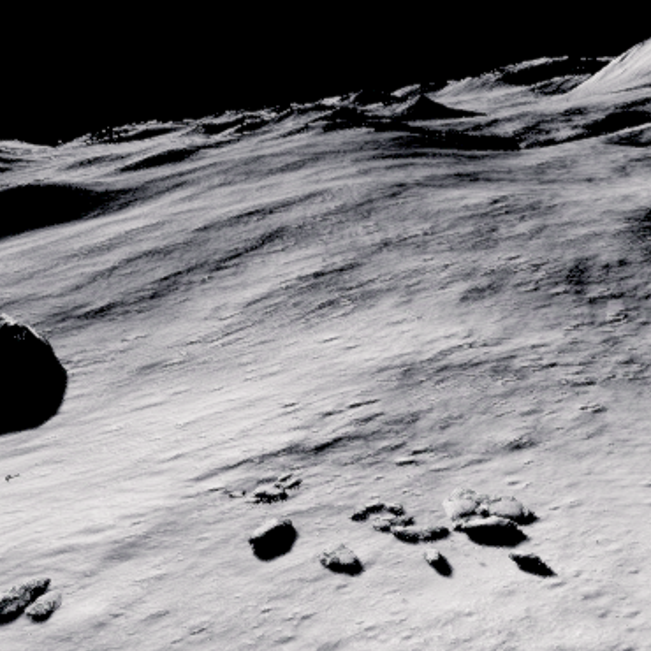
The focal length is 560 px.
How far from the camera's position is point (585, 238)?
48305 millimetres

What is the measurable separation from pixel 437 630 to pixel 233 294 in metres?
47.4

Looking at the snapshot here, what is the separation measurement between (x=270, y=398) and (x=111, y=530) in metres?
11.8

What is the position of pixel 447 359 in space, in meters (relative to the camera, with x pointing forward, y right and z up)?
(28.42, 6.39, -1.84)

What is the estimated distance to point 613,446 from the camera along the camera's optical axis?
58.9 ft

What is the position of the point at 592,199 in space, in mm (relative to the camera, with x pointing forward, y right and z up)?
(61454, 30180, 14049)

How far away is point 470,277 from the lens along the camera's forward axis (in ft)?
145

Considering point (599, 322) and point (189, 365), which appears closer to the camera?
point (599, 322)

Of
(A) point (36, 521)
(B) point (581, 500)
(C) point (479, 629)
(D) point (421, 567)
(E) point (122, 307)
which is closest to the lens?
(C) point (479, 629)

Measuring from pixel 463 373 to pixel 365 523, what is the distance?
12691 millimetres

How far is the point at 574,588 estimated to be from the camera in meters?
10.9

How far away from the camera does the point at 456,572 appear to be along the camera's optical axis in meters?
12.2

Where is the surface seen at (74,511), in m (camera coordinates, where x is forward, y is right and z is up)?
(18.66, -7.89, -6.01)

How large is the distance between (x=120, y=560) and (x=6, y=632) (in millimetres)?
2939

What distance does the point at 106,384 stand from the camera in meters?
40.4

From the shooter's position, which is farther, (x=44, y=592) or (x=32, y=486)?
(x=32, y=486)

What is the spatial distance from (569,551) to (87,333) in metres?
50.7

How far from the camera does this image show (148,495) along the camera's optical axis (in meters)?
19.2

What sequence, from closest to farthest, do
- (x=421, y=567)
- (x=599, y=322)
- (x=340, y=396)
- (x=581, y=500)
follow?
(x=421, y=567), (x=581, y=500), (x=340, y=396), (x=599, y=322)

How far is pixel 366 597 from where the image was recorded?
1172cm

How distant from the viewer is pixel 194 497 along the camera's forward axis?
18.5 metres

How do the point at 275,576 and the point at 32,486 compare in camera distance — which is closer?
the point at 275,576

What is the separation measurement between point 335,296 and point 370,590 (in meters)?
36.3
